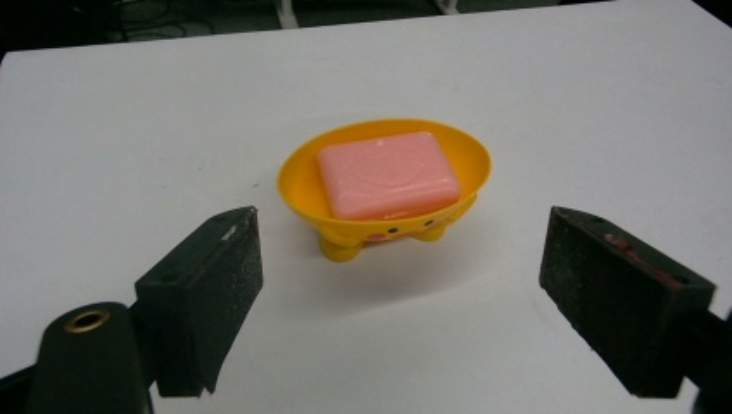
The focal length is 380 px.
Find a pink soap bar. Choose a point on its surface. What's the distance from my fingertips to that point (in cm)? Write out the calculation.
Where the fingertips would meet: pixel (400, 228), depth ≈ 11.2 cm
Pink soap bar: pixel (389, 180), depth ≈ 21.1 cm
Ahead = object depth − fingertip depth = 21.1 − 11.2 = 9.9 cm
Right of the fingertips ≈ 0.3 cm
Down from the fingertips ≈ -2.1 cm
Straight-line distance = √(ahead² + right² + down²) = √(9.9² + 0.3² + (-2.1)²) = 10.1 cm
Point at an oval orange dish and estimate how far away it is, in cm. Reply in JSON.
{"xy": [344, 233], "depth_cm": 19.9}
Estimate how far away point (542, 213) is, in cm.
27.9
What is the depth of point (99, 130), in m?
0.282
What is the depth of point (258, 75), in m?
0.339
